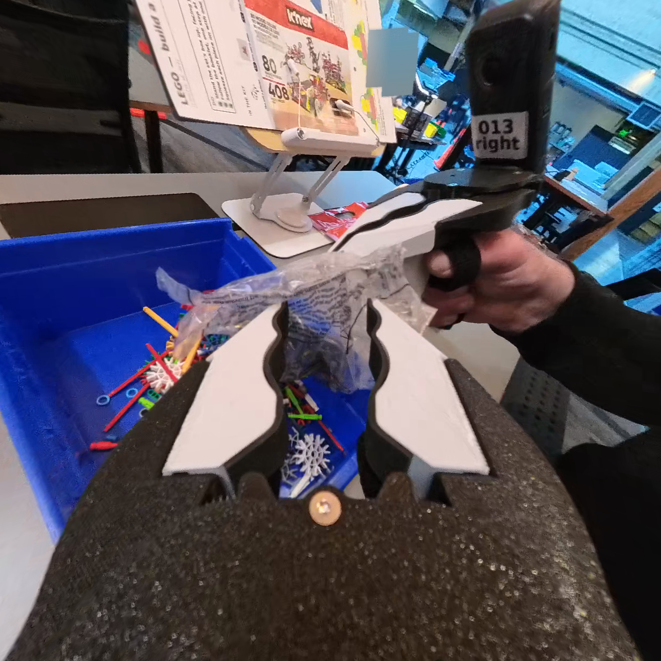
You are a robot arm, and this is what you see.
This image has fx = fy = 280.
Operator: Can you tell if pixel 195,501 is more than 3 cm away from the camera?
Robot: Yes.
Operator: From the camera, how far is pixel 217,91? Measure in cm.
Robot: The camera is 29.6 cm from pixel 217,91.
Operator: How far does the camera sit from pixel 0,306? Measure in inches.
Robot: The depth is 8.6 in.
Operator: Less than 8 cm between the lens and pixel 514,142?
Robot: No.
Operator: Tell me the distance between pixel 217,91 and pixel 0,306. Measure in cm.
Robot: Approximately 28.5 cm.
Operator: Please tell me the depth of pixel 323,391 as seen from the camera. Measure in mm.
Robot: The depth is 298 mm.
